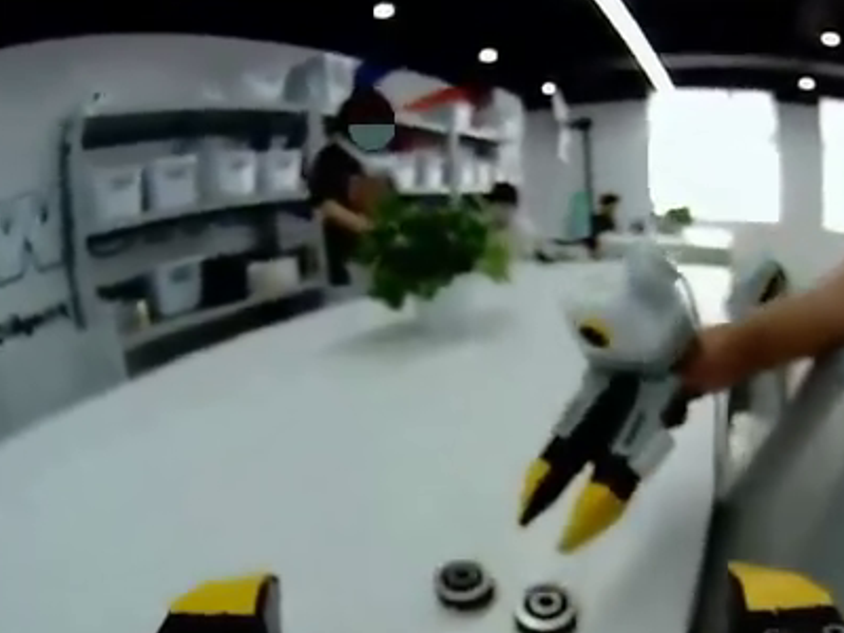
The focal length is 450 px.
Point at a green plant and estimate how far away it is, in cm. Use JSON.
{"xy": [416, 250], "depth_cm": 87.5}
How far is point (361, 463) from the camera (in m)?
0.495
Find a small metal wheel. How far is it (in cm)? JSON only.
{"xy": [463, 583], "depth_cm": 29.2}
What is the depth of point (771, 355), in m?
0.309
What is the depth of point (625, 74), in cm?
436.0
